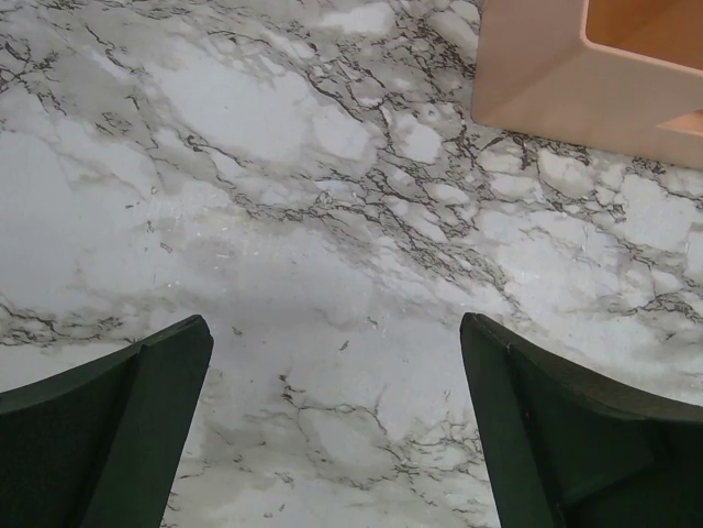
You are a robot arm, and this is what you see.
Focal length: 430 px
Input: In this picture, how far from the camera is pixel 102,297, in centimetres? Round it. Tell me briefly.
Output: About 20 centimetres.
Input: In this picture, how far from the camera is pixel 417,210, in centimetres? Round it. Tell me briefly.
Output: About 23 centimetres.
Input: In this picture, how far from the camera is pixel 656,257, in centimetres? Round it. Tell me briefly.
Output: About 27 centimetres.
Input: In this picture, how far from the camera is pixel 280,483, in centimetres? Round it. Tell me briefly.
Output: About 22 centimetres.
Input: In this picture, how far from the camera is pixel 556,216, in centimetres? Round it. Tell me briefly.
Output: About 25 centimetres.
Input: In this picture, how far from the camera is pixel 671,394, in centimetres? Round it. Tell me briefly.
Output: About 27 centimetres.
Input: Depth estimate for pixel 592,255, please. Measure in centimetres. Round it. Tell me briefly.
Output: Somewhere near 26 centimetres.
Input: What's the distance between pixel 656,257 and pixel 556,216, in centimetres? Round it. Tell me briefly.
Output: Around 7 centimetres.
